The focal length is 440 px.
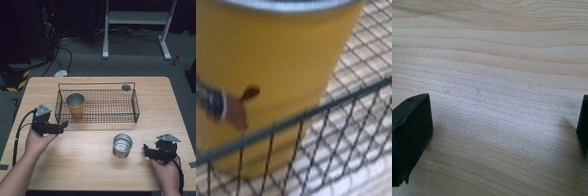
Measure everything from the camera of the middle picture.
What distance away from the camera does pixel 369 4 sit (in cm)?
35.2

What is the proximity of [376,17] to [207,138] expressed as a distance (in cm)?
18.7

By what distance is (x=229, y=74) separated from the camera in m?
0.163

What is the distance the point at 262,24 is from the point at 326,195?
0.117 metres

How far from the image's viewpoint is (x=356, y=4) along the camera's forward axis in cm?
15.1

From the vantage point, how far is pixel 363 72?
29.5cm

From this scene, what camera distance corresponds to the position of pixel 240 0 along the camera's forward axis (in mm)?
136

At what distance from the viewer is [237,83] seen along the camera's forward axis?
0.544 ft

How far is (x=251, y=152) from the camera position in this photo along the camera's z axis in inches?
8.03

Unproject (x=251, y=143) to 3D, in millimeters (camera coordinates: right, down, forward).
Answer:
(-15, 15, 144)

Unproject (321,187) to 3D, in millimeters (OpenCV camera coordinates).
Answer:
(14, 47, 229)

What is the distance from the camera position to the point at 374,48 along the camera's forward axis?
1.033 feet

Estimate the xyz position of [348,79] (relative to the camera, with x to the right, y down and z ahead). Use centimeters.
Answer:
(3.4, -1.1, 28.9)

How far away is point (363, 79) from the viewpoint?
29.1 centimetres
